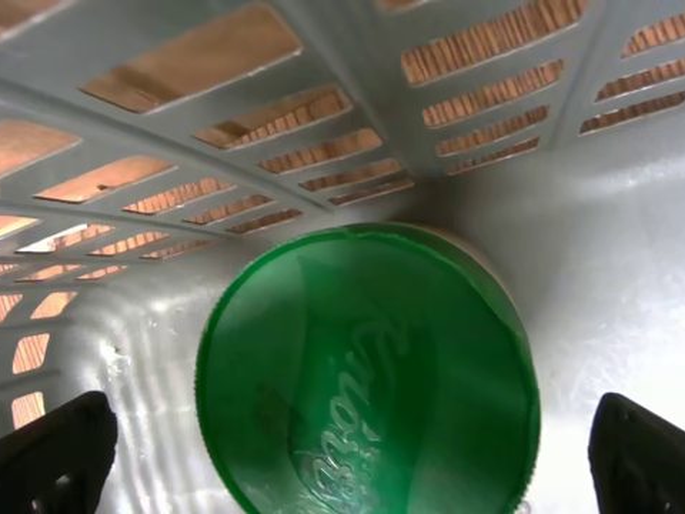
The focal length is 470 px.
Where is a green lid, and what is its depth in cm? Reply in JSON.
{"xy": [367, 379], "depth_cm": 8.3}
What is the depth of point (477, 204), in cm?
14.8
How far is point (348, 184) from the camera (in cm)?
12.8
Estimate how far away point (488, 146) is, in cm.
12.3
